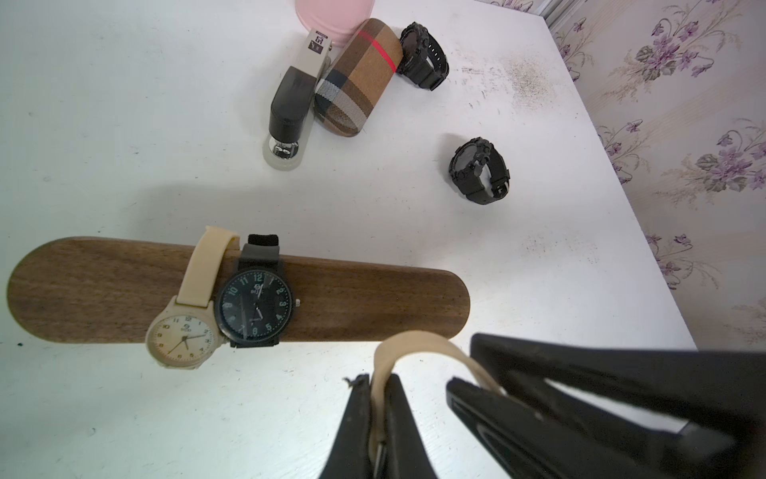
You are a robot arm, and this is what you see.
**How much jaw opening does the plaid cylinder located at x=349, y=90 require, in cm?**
5.8 centimeters.

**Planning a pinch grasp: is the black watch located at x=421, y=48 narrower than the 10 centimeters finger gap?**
Yep.

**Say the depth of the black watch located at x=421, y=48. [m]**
0.326 meters.

